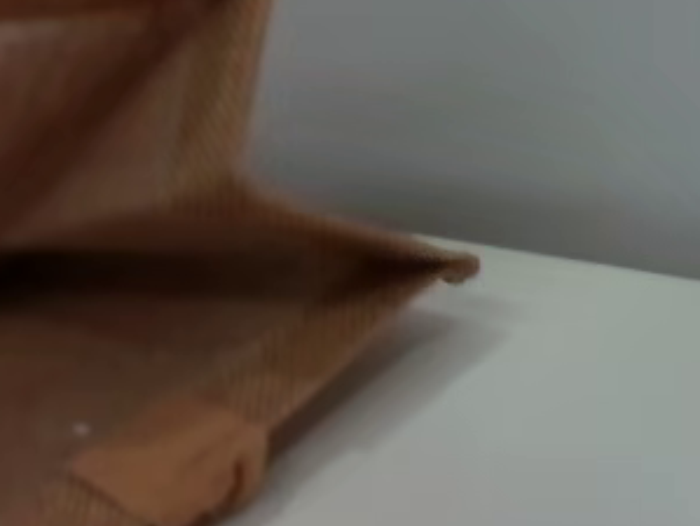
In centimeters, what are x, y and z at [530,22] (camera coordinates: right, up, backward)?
(6.1, 8.2, -47.7)

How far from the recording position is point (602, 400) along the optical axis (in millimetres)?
399

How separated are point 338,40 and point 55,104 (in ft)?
0.45

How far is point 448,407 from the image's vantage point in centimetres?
41.2

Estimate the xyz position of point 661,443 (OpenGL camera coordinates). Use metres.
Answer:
(0.082, -0.048, -0.374)

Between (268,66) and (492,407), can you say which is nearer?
(492,407)

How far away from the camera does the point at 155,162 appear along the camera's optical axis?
42.6 centimetres

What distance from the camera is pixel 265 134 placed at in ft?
1.94

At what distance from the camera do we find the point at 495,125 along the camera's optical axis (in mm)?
510

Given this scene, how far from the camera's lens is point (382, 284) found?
44.0 centimetres

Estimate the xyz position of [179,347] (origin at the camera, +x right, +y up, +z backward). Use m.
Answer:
(-0.053, -0.026, -0.454)

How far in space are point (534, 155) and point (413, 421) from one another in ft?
0.45

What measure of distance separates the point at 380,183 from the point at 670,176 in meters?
0.13

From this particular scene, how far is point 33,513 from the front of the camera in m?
0.37

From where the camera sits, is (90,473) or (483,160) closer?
(90,473)

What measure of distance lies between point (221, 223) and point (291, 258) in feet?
0.14

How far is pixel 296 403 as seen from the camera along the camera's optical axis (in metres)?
0.40

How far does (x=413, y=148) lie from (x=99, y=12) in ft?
0.53

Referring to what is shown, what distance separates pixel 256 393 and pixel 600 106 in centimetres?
15.9

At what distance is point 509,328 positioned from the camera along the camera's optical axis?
450mm
